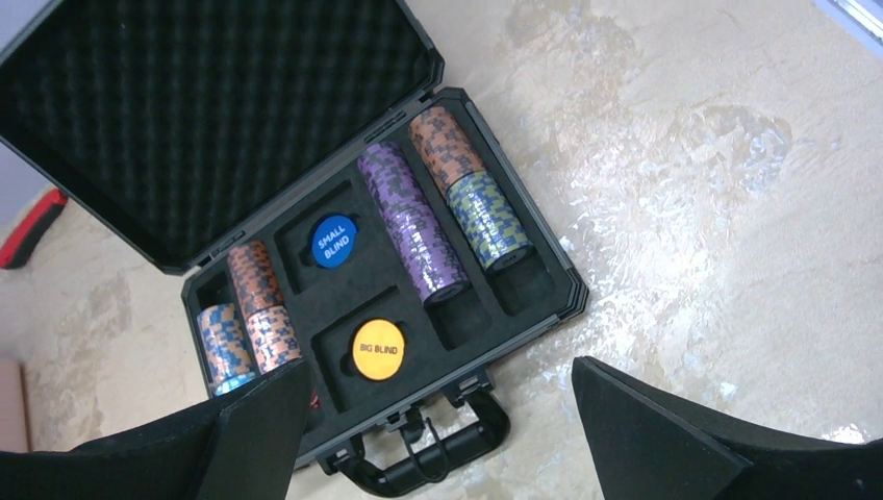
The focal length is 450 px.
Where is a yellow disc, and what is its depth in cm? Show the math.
Position in the image: (378, 343)
Edge pixels: (372, 380), (384, 319)
Size in the image = √((384 - 372)² + (380 - 319)²) = 62 px
Real size ≈ 4.9 cm
Depth = focal length × real size / size in the image = 450 × 4.9 / 62 = 35.6 cm
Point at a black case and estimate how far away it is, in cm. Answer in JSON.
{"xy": [160, 117], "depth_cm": 38.7}
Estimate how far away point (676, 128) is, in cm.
34.8
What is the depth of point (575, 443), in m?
0.334
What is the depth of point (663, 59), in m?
0.361
